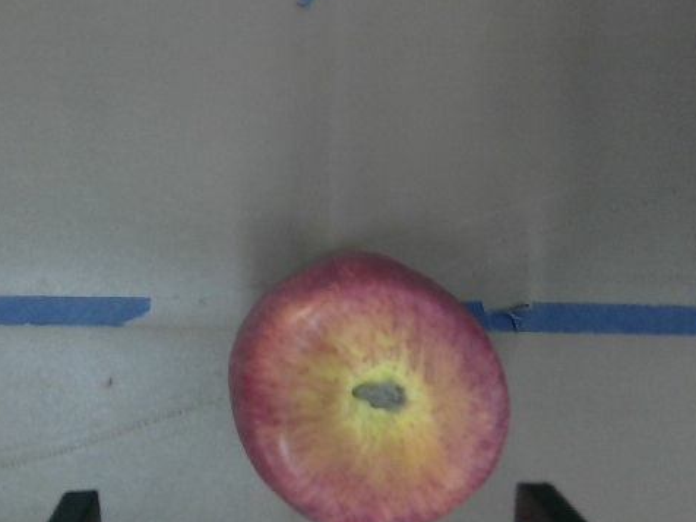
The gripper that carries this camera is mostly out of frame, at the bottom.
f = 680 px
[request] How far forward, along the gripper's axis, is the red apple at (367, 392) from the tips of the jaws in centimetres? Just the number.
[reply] 1.0
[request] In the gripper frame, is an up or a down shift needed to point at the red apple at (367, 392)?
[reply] up
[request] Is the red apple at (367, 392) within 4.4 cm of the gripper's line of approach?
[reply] yes
